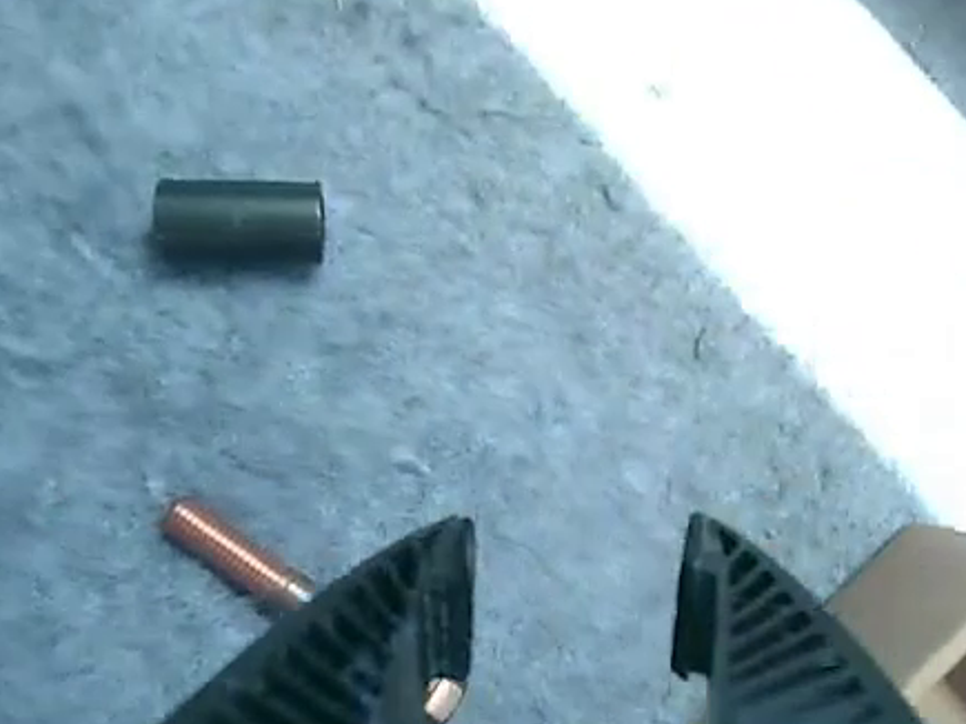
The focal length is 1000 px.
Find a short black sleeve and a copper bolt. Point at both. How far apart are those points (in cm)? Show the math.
Short black sleeve: pixel (236, 223), depth ~ 21.2 cm
Copper bolt: pixel (243, 558), depth ~ 21.6 cm
Difference across the image ~ 7.2 cm
Depth difference = 21.6 - 21.2 = 0.4 cm
Distance = sqrt(difference across the image**2 + depth difference**2) = sqrt(7.2**2 + 0.4**2) = 7.2 cm
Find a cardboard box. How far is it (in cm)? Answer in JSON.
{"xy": [951, 607], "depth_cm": 21.1}
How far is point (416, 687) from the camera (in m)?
0.103
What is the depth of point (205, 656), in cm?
21.8
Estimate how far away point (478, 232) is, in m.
0.238
